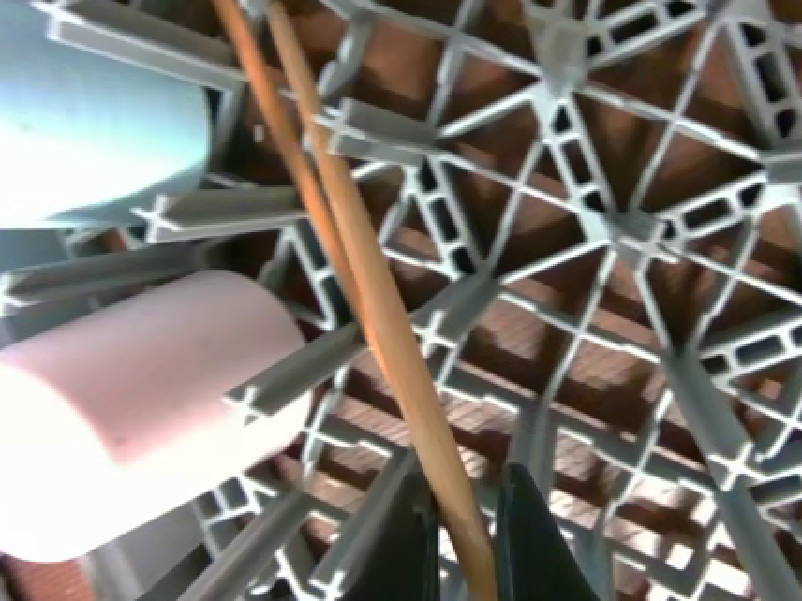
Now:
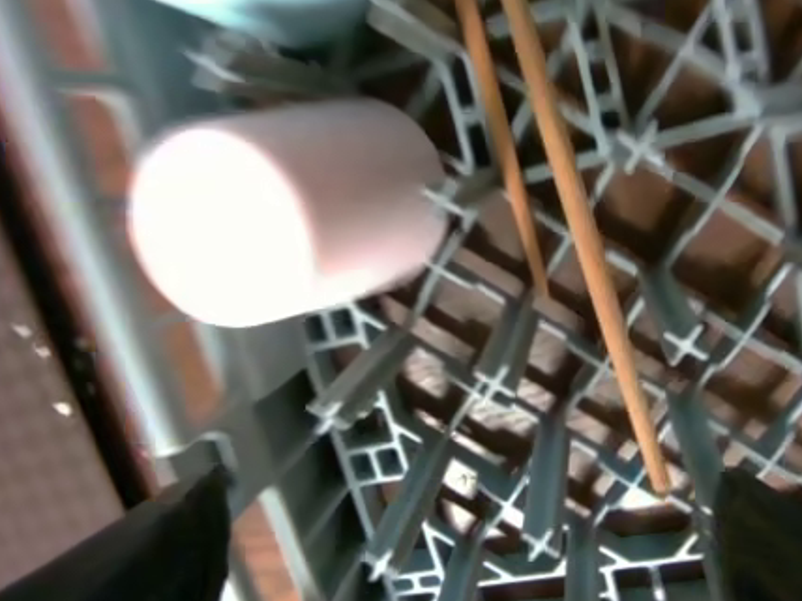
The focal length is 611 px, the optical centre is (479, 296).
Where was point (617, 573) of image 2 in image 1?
out of view
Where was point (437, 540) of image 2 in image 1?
out of view
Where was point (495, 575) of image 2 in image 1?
out of view
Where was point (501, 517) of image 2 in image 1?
out of view
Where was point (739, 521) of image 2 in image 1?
on the gripper
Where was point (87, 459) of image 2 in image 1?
out of view
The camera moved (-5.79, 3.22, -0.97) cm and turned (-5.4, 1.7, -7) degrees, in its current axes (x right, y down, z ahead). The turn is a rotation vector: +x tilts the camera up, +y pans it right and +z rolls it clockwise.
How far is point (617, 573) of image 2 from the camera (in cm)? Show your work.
In image 1: out of view, so can't triangulate
Depth by eye ≈ 27.9 cm
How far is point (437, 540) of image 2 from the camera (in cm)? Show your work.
In image 1: out of view, so can't triangulate
Depth by eye ≈ 28.3 cm
